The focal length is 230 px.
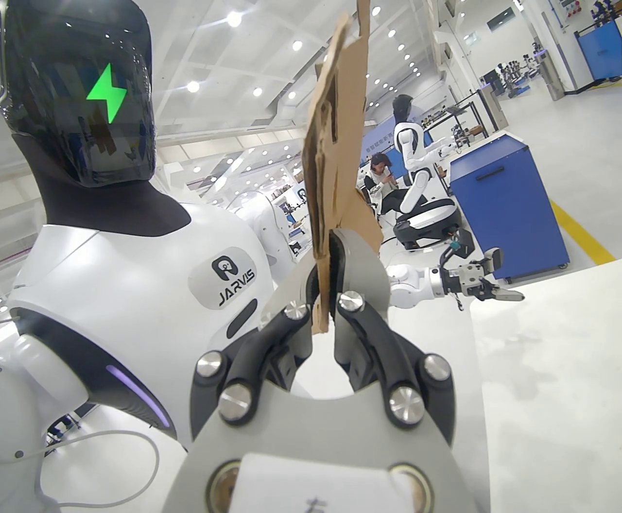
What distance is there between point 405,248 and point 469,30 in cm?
622.8

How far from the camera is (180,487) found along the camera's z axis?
44 mm

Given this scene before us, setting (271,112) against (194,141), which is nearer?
(194,141)

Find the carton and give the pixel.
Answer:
(335, 145)

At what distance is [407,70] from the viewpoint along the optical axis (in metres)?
5.945

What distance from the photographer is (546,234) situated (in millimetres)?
1286

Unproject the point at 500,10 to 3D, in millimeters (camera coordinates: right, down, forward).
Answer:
(4078, -5353, 4698)

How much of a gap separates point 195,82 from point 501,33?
6705 millimetres

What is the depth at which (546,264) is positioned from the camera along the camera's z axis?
1.400 m

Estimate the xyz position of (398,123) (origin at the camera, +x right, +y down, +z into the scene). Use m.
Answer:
(0.811, -1.258, 2.321)

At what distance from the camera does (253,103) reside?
5275mm

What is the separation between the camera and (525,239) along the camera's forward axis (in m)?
1.340

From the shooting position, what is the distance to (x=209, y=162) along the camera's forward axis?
5351mm

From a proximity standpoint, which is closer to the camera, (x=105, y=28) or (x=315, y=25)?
(x=105, y=28)

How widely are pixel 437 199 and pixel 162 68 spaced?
4531 millimetres

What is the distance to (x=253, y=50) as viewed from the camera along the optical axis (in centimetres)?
404.1

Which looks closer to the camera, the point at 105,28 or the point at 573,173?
the point at 105,28

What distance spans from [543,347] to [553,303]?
0.142 metres
